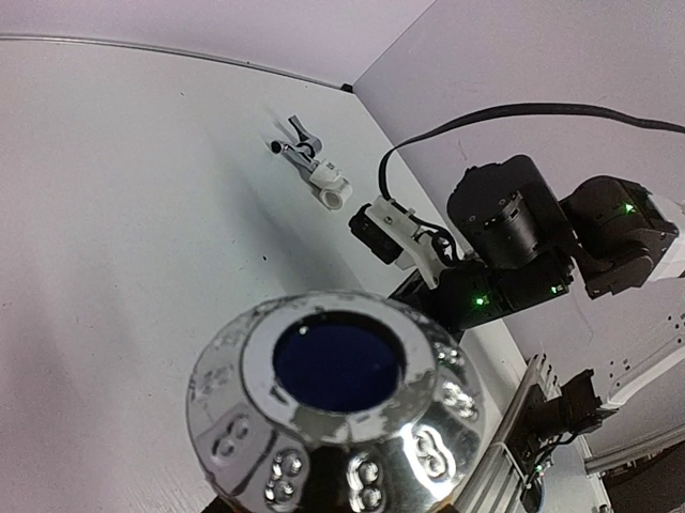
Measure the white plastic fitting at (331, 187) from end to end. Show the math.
True size ≈ 5.7 cm
Endpoints: (314, 170), (345, 201)
Size in the image = √((345 − 314)² + (201 − 170)²) = 44 px
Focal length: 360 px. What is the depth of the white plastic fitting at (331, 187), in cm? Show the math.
Distance = focal length × true size ÷ size in the image = 360 × 5.7 ÷ 44 = 46.6 cm
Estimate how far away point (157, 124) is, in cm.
36.5
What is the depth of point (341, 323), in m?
0.087
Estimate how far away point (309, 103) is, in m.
0.621
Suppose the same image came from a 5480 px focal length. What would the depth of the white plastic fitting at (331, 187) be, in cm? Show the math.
Distance = focal length × true size ÷ size in the image = 5480 × 5.7 ÷ 44 = 709.9 cm
